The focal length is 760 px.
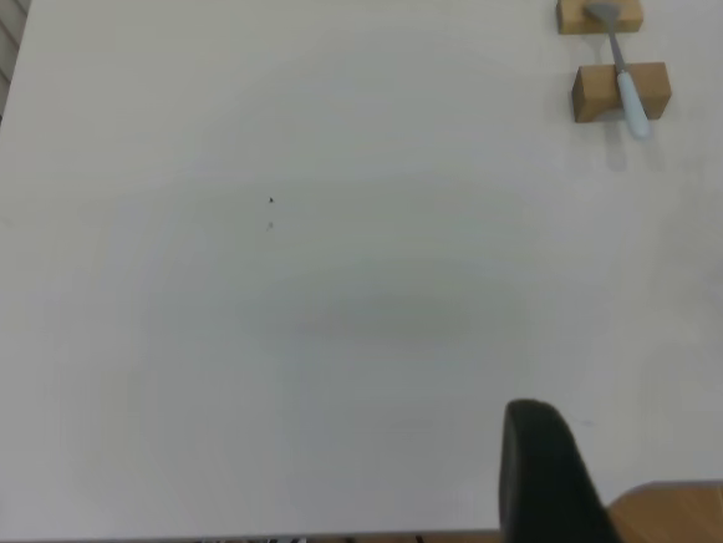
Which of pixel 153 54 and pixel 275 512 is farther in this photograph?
pixel 153 54

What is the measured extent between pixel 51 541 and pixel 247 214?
242 millimetres

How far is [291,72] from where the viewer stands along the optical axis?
596 millimetres

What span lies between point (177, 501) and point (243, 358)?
96mm

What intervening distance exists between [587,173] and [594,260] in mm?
69

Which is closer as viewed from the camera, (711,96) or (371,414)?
(371,414)

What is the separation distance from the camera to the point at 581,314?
495 millimetres

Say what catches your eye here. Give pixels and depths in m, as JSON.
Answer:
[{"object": "spoon", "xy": [624, 80], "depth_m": 0.531}]

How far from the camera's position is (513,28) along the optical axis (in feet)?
1.97

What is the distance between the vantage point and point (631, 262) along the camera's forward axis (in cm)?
50.8

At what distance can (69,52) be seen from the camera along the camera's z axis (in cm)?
61.8

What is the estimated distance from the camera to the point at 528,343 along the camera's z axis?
0.49 meters

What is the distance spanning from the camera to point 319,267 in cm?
52.2

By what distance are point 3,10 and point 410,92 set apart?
48.5 centimetres

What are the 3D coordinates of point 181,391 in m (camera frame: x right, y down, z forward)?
(-0.116, 0.077, 0.489)

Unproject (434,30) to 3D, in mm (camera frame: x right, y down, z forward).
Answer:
(58, -190, 604)

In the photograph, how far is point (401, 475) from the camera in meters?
0.46

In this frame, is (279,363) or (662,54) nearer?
(279,363)
